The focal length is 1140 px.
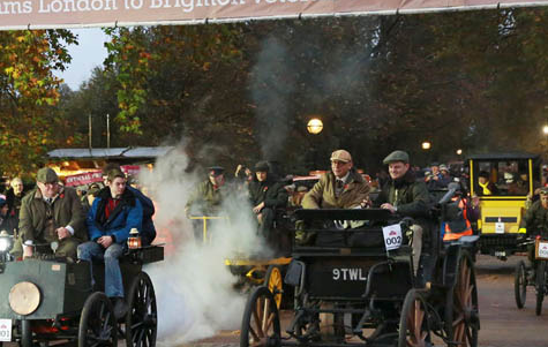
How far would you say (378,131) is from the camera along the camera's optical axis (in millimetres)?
43423

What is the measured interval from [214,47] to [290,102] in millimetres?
20849

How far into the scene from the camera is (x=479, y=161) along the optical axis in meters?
25.1

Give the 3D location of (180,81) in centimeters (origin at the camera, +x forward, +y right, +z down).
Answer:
(4064, -334, -330)

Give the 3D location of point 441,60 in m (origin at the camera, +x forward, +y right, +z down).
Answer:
(46.23, 6.76, -4.57)

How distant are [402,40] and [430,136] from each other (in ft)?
30.9

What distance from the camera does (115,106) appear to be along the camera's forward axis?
4805 centimetres

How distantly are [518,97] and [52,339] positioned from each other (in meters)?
32.4

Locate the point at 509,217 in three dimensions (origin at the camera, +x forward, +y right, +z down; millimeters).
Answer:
(23890, 4909, 915)

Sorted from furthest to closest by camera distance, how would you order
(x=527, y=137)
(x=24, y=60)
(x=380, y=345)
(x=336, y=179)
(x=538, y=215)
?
1. (x=527, y=137)
2. (x=24, y=60)
3. (x=538, y=215)
4. (x=336, y=179)
5. (x=380, y=345)

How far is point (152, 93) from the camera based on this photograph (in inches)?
1579

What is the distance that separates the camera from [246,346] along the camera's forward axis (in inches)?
324

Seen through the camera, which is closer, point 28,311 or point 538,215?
point 28,311

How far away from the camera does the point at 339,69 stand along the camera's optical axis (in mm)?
42507

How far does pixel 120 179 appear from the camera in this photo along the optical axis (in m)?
11.3

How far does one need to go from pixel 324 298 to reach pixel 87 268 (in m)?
2.37

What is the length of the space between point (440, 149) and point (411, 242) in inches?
2173

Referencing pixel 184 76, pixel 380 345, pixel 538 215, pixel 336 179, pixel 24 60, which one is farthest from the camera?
pixel 184 76

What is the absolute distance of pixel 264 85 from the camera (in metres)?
40.8

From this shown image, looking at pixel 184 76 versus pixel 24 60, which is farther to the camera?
pixel 184 76

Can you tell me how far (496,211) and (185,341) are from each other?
12.5 metres

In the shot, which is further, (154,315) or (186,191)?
(186,191)

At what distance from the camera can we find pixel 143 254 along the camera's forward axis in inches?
443
